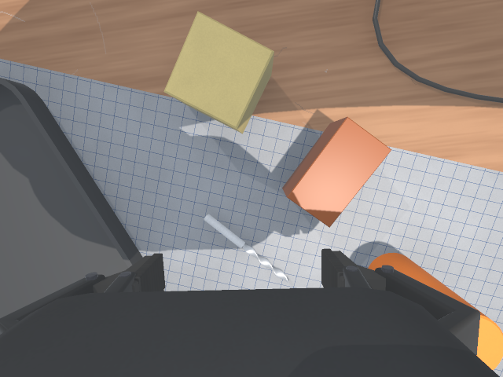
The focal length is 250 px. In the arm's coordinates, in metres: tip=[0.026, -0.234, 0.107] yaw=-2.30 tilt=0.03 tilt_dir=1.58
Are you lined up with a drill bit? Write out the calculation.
Drill bit: at (242, 244)
Where the gripper would land: (248, 234)
Offset right in the image ~ -0.004 m
Offset up in the image ~ -0.006 m
Image right, in the arm's axes = (cos(yaw), sin(yaw)) = (cos(-2.30), sin(-2.30)) = (-0.666, -0.746)
Image up, in the arm's axes = (-sin(yaw), cos(yaw)) = (0.746, -0.666)
Move = offset right * image right + offset up * image up = -0.004 * (-0.666, -0.746) + (-0.006) * (0.746, -0.666) = (-0.002, 0.007) m
Target = tip + move = (0.026, -0.234) + (-0.002, 0.007) = (0.024, -0.227) m
Distance to move = sqrt((-0.002)**2 + 0.007**2) = 0.007 m
Lined up (within 0.02 m)? 0.007 < 0.02, so yes
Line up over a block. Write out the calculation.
Block: at (335, 169)
Where the gripper would land: (248, 234)
Offset right in the image ~ 0.055 m
Offset up in the image ~ 0.050 m
Image right, in the arm's axes = (cos(yaw), sin(yaw)) = (cos(-2.30), sin(-2.30)) = (-0.666, -0.746)
Image up, in the arm's axes = (-sin(yaw), cos(yaw)) = (0.746, -0.666)
Move = offset right * image right + offset up * image up = 0.055 * (-0.666, -0.746) + 0.050 * (0.746, -0.666) = (0.001, -0.074) m
Target = tip + move = (0.026, -0.234) + (0.001, -0.074) = (0.027, -0.308) m
Distance to move = sqrt(0.001**2 + (-0.074)**2) = 0.074 m
Already lined up (within 0.02 m)? 0.074 >= 0.02, so no
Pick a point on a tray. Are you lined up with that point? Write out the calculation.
Tray: at (49, 207)
Where the gripper would land: (248, 234)
Offset right in the image ~ -0.152 m
Offset up in the image ~ 0.026 m
Image right, in the arm's axes = (cos(yaw), sin(yaw)) = (cos(-2.30), sin(-2.30)) = (-0.666, -0.746)
Image up, in the arm's axes = (-sin(yaw), cos(yaw)) = (0.746, -0.666)
Move = offset right * image right + offset up * image up = -0.152 * (-0.666, -0.746) + 0.026 * (0.746, -0.666) = (0.121, 0.096) m
Target = tip + move = (0.026, -0.234) + (0.121, 0.096) = (0.147, -0.138) m
Distance to move = sqrt(0.121**2 + 0.096**2) = 0.154 m
Lined up (within 0.02 m)? 0.154 >= 0.02, so no
